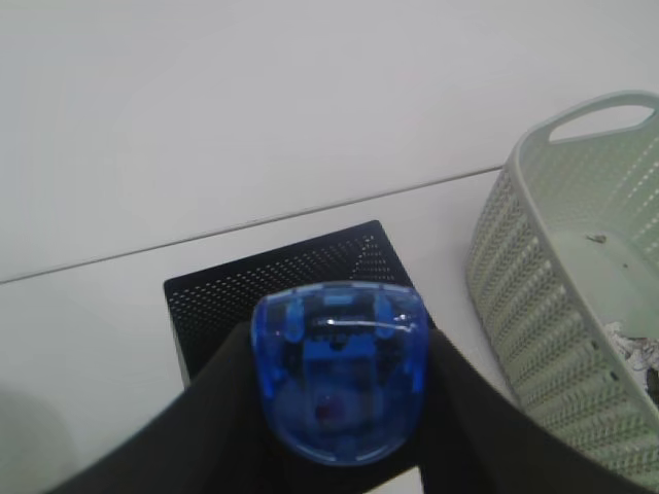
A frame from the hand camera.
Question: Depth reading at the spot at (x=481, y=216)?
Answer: 25.6cm

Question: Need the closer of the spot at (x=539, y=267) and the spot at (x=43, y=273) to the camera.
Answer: the spot at (x=539, y=267)

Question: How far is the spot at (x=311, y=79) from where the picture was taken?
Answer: 36.2cm

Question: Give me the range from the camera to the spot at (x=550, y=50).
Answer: 43.2cm

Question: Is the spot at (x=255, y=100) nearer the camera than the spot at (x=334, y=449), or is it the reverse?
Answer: the spot at (x=334, y=449)

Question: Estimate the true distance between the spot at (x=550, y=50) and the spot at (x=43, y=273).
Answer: 41.1cm

